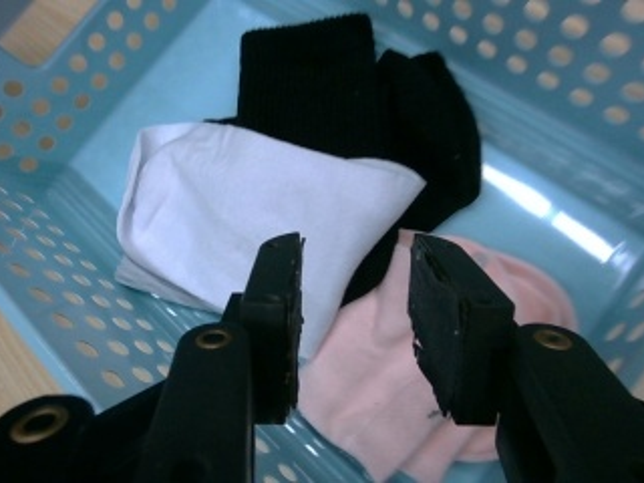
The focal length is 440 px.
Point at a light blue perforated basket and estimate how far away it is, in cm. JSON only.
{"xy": [604, 85], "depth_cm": 16.6}
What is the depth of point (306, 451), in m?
0.189
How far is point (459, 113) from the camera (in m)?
0.185
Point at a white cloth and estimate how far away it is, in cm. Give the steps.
Location: (230, 188)
Edges: (218, 311), (288, 144)
Size in pixels = sqrt((288 - 218)^2 + (311 - 144)^2) = 181 px
Actual size ≈ 8.1 cm
Distance from the camera = focal length * actual size / size in pixels = 440 * 8.1 / 181 = 19.7 cm
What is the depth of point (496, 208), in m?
0.196
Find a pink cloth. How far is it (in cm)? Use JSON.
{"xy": [367, 393], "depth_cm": 17.4}
